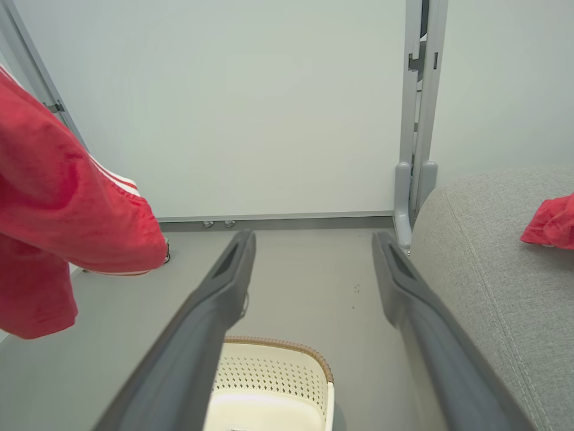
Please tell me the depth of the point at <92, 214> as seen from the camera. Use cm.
17.2 centimetres
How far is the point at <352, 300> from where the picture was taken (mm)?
725 millimetres
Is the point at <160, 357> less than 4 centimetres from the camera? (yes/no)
No
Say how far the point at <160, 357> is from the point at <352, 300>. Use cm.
71.1 centimetres
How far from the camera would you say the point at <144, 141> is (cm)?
89.9 centimetres
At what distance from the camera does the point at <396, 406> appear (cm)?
51.8 centimetres
